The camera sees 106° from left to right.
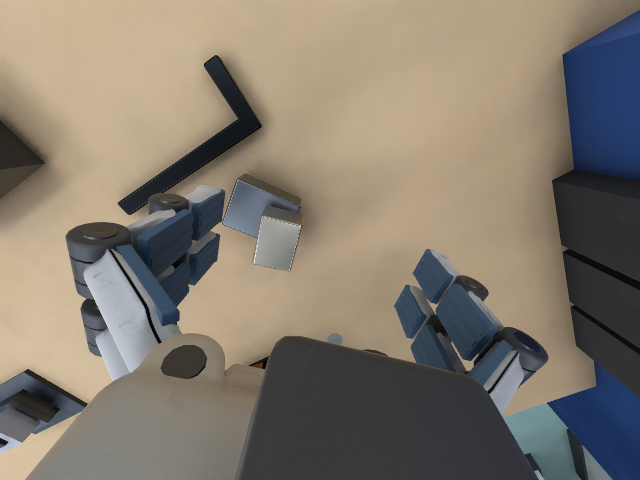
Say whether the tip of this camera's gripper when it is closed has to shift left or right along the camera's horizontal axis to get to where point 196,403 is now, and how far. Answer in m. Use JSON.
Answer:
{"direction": "left", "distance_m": 0.020}

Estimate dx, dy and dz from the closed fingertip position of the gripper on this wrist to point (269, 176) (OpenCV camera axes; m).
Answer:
(-0.045, -0.066, 0.067)

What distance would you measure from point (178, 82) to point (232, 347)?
0.282 metres

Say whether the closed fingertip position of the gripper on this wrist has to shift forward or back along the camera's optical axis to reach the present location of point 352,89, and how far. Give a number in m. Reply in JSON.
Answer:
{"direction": "forward", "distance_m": 0.041}

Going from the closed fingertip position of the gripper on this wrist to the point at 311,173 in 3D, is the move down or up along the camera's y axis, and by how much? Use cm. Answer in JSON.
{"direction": "up", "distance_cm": 6.8}

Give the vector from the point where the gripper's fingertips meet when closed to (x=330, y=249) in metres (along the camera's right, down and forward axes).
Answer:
(0.012, 0.001, 0.101)

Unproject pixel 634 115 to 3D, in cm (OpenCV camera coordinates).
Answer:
(21.4, -8.5, 16.5)

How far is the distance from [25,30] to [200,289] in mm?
234

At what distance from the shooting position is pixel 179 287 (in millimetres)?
111

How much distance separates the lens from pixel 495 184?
22.9 cm

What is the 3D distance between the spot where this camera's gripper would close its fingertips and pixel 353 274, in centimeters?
12.5

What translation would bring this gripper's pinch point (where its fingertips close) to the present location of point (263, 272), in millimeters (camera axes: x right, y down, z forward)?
(-60, 26, 110)

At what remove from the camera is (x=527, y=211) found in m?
0.242

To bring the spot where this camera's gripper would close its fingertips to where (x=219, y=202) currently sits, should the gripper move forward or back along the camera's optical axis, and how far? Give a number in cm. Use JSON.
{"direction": "back", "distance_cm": 2.2}

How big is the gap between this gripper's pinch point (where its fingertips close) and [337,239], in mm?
99

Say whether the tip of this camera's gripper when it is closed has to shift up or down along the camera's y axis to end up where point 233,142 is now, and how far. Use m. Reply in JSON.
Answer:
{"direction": "up", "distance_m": 0.087}

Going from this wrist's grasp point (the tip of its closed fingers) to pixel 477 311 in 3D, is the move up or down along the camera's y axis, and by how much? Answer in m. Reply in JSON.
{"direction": "down", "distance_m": 0.020}

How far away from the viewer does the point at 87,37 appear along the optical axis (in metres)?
0.171

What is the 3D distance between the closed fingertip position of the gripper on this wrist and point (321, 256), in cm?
10.5

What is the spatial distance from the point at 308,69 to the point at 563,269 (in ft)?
1.118
